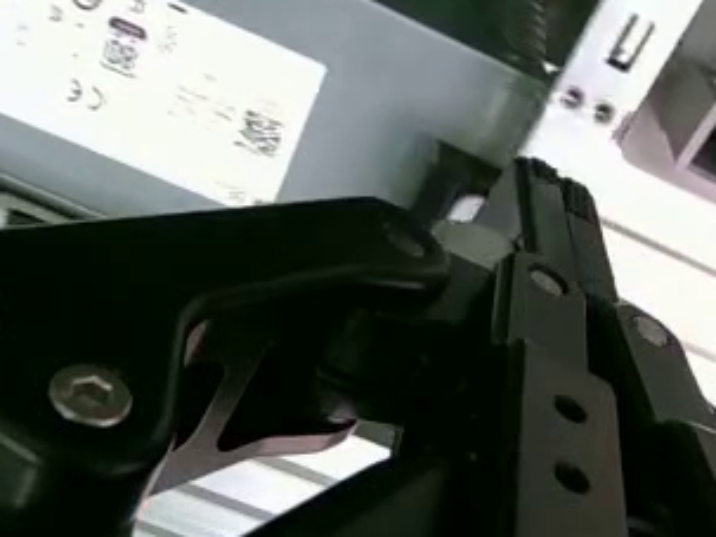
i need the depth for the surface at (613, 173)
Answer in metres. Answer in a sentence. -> The distance from the camera to the surface at (613, 173) is 0.379 m.
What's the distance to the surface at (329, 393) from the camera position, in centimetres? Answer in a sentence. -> Looking through the camera, the surface at (329, 393) is about 11.1 cm away.
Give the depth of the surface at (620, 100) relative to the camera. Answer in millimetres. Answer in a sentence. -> The surface at (620, 100) appears at a camera distance of 185 mm.
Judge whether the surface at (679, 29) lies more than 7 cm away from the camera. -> yes
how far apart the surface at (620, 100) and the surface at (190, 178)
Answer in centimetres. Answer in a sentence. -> Going straight from the surface at (620, 100) to the surface at (190, 178) covers 10.2 cm.
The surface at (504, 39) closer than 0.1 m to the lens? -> no
